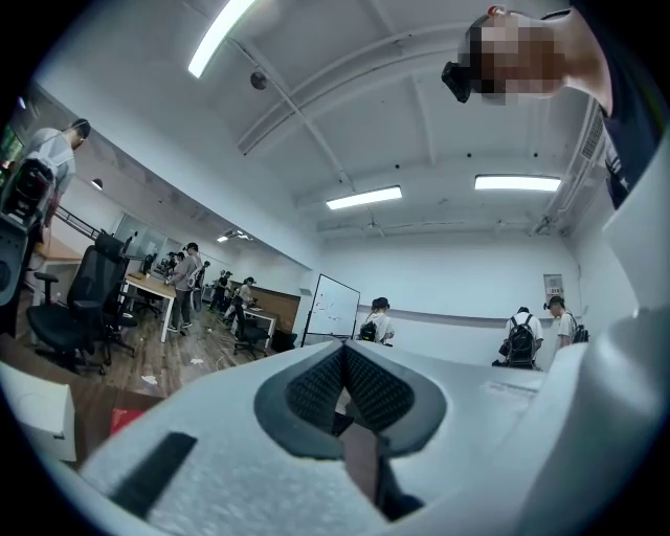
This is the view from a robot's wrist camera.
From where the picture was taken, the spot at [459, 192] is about 209.9 cm away.
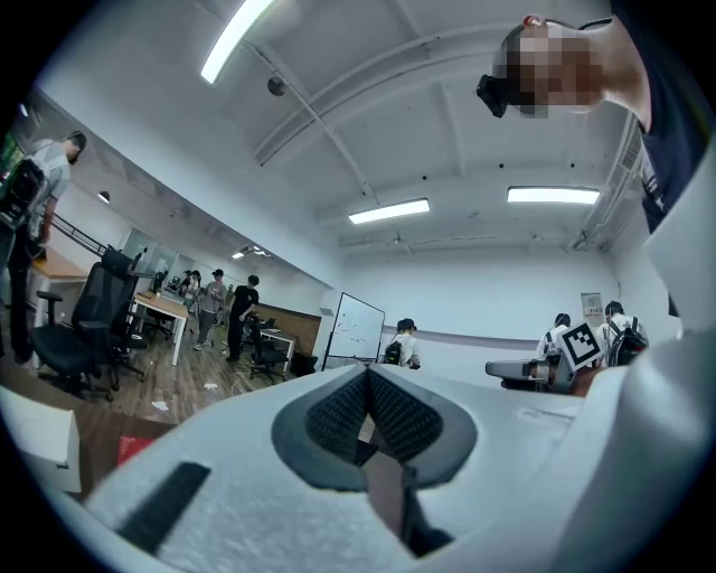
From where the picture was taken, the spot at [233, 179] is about 204.0 cm away.
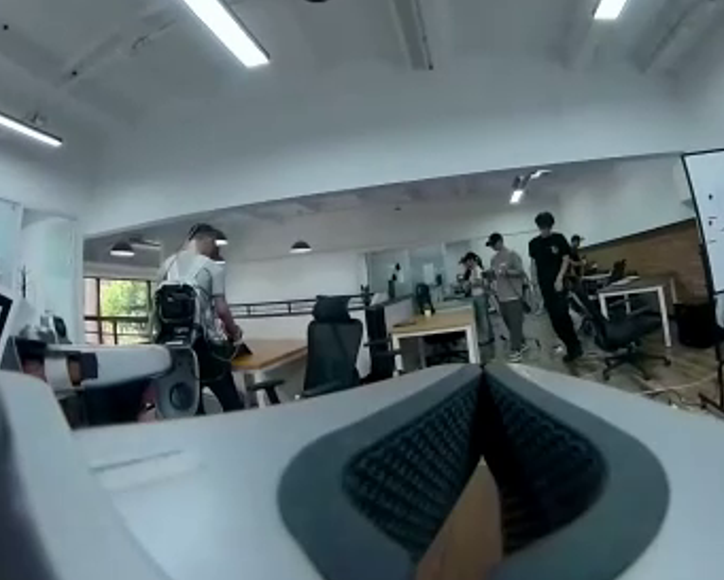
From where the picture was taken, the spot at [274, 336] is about 360.4 cm away.
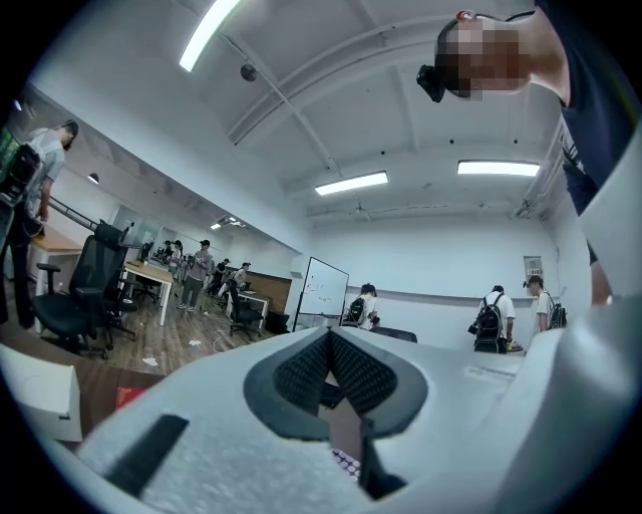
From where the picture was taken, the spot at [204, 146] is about 188.2 cm away.
